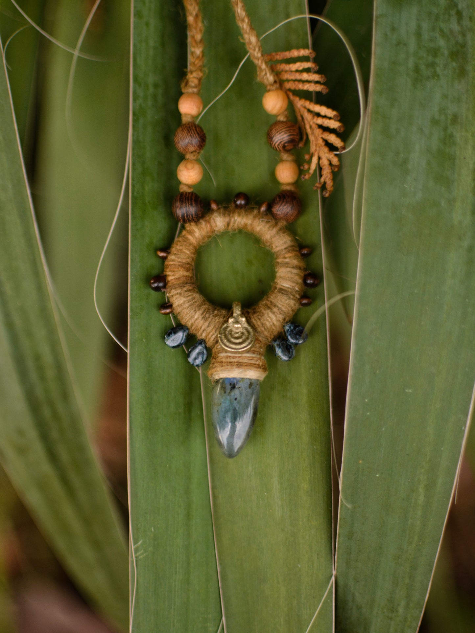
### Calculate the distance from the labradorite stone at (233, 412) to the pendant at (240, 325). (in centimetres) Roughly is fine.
about 3 cm

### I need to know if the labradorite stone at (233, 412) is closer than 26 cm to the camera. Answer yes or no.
yes

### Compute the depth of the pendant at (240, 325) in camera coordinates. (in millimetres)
about 151 mm

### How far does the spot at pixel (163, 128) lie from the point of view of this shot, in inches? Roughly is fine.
about 6 in

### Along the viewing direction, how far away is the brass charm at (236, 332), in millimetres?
about 151 mm

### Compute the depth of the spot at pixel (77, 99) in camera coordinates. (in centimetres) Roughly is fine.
about 17 cm

